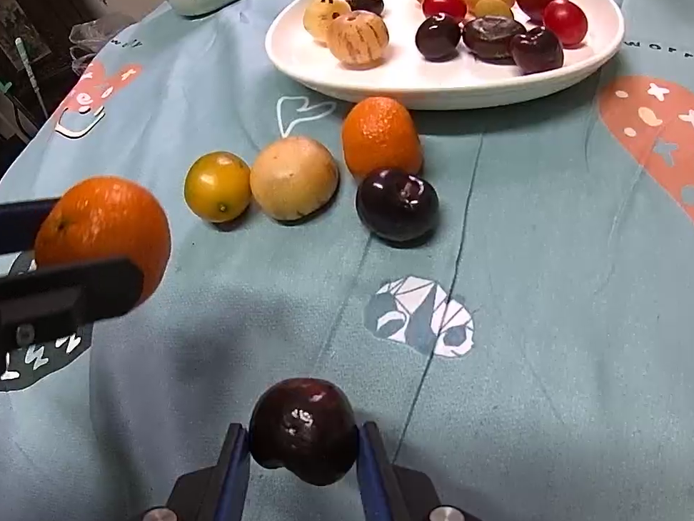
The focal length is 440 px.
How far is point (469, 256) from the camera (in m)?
0.177
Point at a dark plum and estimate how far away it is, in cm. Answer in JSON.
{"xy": [304, 431], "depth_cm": 11.2}
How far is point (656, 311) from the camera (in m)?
0.136
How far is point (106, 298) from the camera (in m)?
0.108
